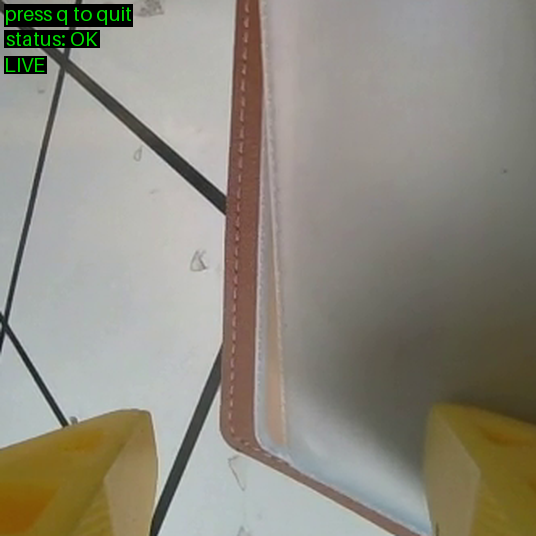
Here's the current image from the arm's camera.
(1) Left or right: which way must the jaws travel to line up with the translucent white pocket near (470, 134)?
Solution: right
